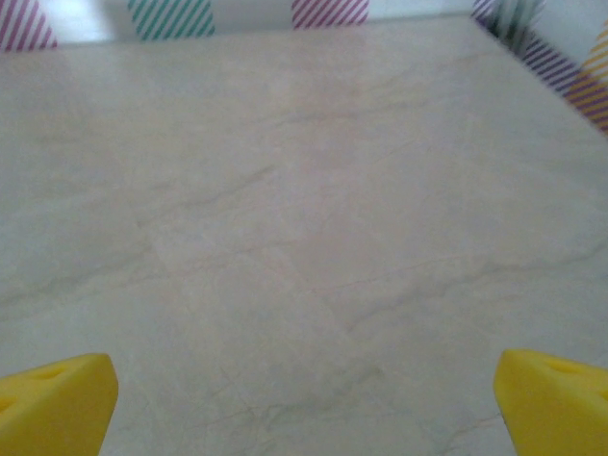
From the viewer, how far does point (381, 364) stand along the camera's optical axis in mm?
164

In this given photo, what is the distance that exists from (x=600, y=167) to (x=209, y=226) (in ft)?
0.844

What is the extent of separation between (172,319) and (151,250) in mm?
49

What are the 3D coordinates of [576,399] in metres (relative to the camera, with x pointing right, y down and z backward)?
(0.049, 0.031, -0.068)

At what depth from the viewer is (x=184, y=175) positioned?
25.4 centimetres

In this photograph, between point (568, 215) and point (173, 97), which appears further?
point (173, 97)

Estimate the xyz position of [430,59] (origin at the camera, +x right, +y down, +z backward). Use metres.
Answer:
(0.123, -0.164, -0.367)

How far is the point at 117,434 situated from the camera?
146mm

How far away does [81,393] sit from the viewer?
0.080 meters

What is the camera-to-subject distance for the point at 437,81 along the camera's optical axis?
33.7 cm

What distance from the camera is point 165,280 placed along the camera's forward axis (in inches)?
7.73

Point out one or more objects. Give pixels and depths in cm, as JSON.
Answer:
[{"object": "checked wall", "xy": [168, 14], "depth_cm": 40.9}]

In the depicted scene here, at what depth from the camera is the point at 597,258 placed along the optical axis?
0.656 feet

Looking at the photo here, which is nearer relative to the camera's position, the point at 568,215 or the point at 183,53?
the point at 568,215

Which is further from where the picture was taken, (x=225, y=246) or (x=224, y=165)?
(x=224, y=165)

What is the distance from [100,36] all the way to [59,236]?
0.304m

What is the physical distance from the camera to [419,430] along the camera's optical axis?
14.6 cm

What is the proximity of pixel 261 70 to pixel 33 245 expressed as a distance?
0.802 ft
